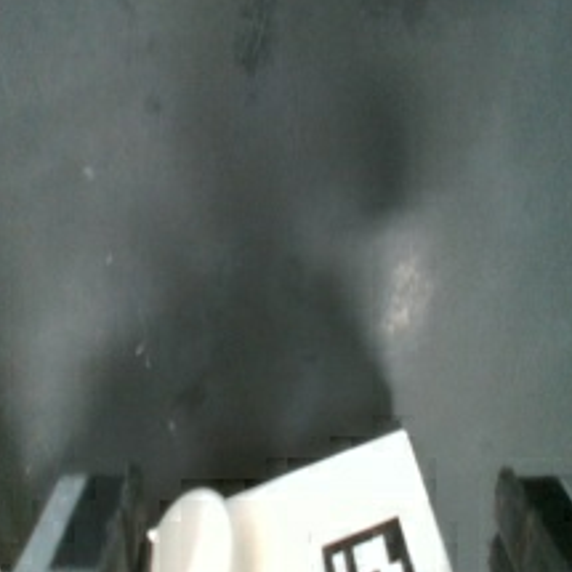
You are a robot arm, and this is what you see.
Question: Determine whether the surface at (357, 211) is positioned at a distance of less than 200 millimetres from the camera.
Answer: yep

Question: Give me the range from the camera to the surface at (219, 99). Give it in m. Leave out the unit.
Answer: 0.094

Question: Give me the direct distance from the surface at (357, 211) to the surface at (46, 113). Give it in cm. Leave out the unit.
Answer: 7.1

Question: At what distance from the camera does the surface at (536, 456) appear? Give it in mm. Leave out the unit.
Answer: 136

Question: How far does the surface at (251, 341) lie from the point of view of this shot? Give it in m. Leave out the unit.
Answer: 0.111

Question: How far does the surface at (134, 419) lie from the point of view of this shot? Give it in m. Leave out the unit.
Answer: 0.112

